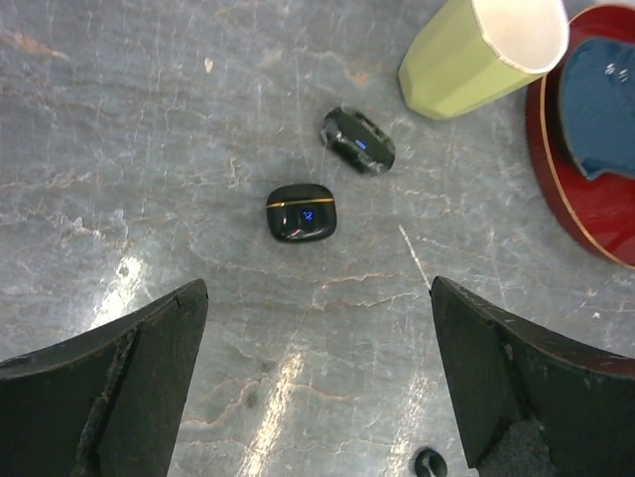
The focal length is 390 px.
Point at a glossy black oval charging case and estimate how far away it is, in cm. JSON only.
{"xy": [301, 209], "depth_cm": 28.5}
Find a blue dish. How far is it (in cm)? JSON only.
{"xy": [598, 72], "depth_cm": 40.9}
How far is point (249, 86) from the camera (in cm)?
30.4
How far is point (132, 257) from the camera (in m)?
0.265
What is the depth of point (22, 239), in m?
0.244
